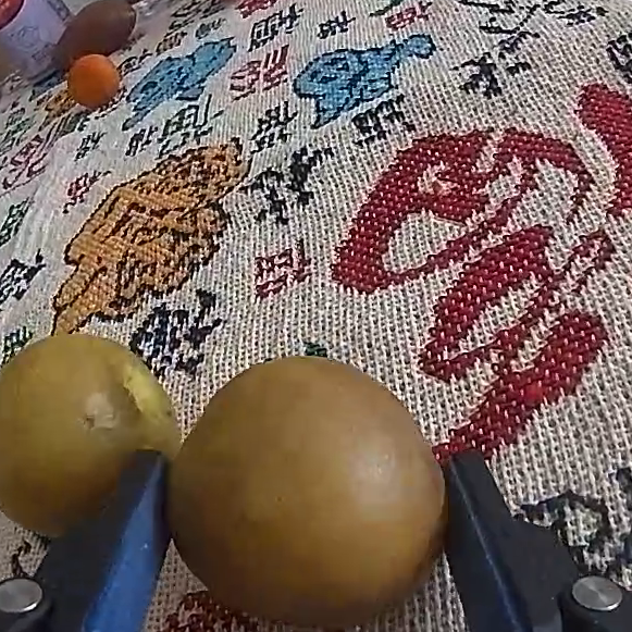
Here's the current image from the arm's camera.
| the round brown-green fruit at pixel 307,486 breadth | 0.045m. |
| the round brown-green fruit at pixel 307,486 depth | 0.097m. |
